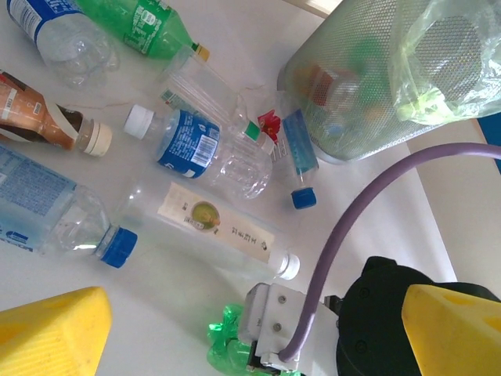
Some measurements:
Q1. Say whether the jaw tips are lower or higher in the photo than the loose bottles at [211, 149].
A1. lower

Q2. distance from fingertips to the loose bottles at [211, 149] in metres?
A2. 0.236 meters

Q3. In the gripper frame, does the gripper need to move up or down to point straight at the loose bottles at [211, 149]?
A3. down

